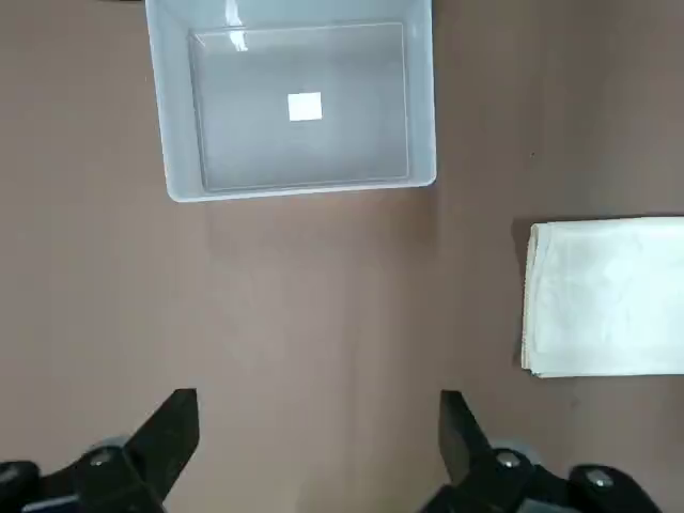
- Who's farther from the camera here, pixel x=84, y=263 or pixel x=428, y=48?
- pixel x=84, y=263
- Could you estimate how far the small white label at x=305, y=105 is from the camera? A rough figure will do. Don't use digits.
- fifty-eight centimetres
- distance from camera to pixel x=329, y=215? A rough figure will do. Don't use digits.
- sixty centimetres
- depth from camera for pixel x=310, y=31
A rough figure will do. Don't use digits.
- fifty-six centimetres
